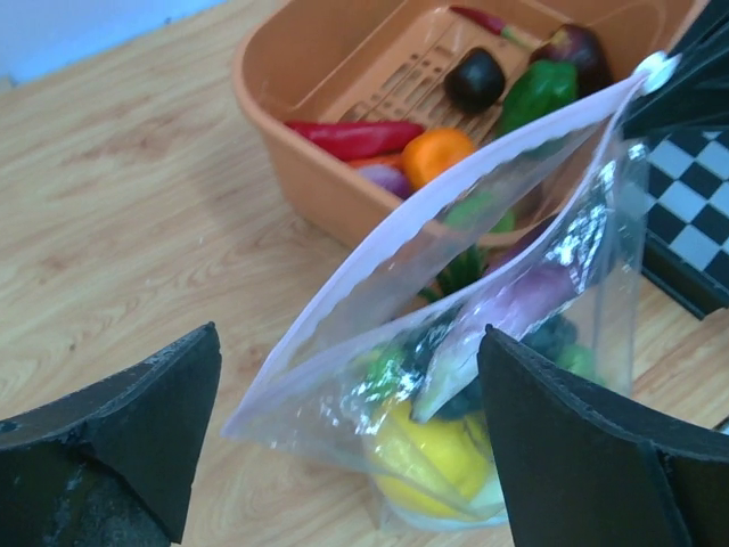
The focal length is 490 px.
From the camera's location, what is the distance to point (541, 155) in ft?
0.73

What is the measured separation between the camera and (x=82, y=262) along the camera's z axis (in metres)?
0.48

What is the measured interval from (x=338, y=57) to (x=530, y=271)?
1.220 ft

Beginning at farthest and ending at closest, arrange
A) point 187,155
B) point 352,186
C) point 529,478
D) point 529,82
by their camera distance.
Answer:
point 187,155
point 529,82
point 352,186
point 529,478

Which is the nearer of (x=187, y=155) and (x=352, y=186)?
(x=352, y=186)

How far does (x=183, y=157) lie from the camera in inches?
20.87

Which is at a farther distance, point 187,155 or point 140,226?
point 187,155

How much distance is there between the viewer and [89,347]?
1.461ft

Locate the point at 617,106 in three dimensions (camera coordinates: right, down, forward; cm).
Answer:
(11.6, -7.7, 22.8)

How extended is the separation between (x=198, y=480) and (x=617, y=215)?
370 mm

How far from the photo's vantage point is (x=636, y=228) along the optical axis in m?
0.26

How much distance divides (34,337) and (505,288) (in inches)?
17.22

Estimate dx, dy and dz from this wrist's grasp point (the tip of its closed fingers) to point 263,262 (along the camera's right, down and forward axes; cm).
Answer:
(-9.5, -3.0, 33.6)

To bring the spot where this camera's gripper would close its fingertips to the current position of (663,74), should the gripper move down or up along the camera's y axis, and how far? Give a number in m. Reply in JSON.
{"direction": "up", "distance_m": 0.110}

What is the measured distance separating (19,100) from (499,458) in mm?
653

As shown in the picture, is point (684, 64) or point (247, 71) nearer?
point (684, 64)

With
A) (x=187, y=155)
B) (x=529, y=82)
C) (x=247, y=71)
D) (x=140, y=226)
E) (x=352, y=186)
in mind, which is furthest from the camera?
(x=187, y=155)

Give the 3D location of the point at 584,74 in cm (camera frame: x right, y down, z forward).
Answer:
(22.0, -19.8, 49.4)

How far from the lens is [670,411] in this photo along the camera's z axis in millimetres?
445

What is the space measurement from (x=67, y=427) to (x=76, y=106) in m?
0.60

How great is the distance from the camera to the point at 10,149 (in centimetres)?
52.5

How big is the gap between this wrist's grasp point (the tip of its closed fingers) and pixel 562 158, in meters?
0.14

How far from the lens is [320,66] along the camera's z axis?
0.49 meters

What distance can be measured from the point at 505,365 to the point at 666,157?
493 millimetres

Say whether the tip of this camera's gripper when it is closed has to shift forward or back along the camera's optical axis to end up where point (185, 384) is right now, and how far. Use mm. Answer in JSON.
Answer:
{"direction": "back", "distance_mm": 34}

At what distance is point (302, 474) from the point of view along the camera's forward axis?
0.41m

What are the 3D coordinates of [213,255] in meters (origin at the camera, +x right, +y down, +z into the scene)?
(-0.150, -0.017, 0.486)
